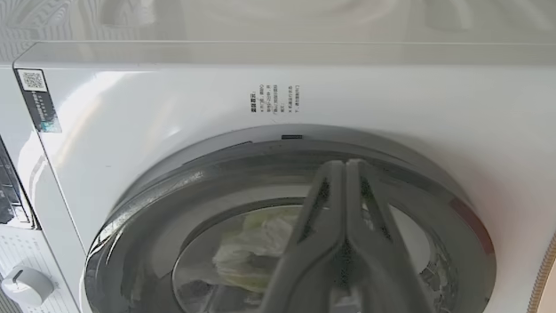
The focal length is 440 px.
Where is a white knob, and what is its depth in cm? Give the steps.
Position in the image: (26, 284)
Edges: (7, 276), (47, 297)
Size in the image = sqrt((47 - 7)^2 + (297 - 276)^2) = 45 px
Actual size ≈ 5.1 cm
Distance = focal length * actual size / size in the image = 440 * 5.1 / 45 = 49.9 cm
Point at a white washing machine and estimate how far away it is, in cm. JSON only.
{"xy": [140, 96], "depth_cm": 37.0}
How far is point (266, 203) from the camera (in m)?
0.424
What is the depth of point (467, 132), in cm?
40.5
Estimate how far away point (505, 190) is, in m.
0.449
